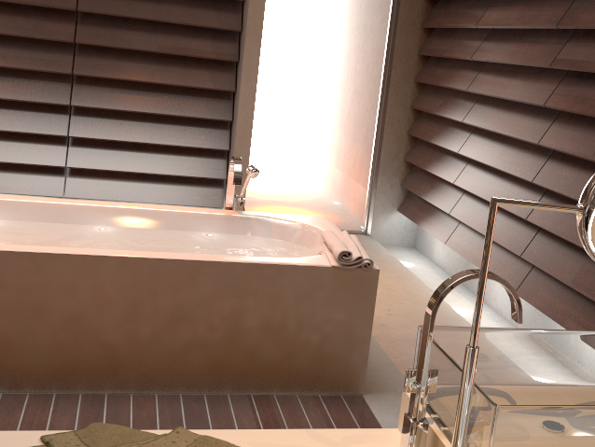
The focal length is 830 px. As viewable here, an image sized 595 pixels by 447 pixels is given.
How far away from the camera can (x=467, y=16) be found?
4980 millimetres

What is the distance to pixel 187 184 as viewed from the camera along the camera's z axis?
17.7ft

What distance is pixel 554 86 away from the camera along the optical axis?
3920 millimetres

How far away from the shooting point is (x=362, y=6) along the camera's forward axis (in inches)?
222

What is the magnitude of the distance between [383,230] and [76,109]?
89.6 inches

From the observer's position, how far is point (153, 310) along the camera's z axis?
2974mm

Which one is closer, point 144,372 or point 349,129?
point 144,372

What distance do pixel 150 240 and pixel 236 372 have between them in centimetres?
74

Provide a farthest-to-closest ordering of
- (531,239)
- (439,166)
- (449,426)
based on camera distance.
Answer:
(439,166) → (531,239) → (449,426)

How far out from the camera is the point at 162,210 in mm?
3725

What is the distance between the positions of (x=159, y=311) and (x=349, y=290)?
27.2 inches

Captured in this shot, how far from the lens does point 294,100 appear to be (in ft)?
18.7

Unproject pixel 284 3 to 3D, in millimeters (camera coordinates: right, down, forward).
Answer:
(-85, -1483, 5527)

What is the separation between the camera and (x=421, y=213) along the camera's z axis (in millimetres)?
5589

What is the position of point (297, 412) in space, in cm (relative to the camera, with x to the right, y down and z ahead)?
(0, 67, 300)

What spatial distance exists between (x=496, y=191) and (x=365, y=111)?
1.62m

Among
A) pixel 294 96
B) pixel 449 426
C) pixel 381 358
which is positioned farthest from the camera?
pixel 294 96

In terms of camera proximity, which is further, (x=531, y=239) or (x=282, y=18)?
(x=282, y=18)

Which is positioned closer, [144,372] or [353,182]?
[144,372]

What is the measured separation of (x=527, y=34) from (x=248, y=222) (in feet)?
6.03

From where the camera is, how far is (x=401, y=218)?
6.01 metres

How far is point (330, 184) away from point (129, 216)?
7.89 feet

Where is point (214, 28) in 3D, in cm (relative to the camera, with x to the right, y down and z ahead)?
(-53, -123, 523)
